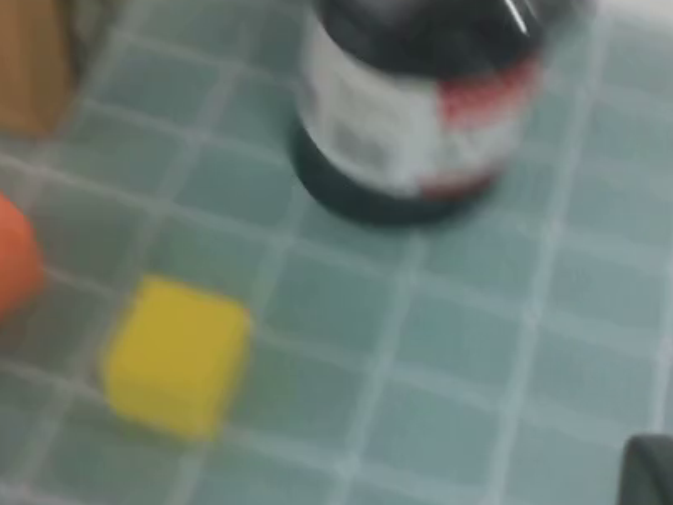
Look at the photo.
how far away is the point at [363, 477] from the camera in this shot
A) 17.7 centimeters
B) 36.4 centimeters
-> B
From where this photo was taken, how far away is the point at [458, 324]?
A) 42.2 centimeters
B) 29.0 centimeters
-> A
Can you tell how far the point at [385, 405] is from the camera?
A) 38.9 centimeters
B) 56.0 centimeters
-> A
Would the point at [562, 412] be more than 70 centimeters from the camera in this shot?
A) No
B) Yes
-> A
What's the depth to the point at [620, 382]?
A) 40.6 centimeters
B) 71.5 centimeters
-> A
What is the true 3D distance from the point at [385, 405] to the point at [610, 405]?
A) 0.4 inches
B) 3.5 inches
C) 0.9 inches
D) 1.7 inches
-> B
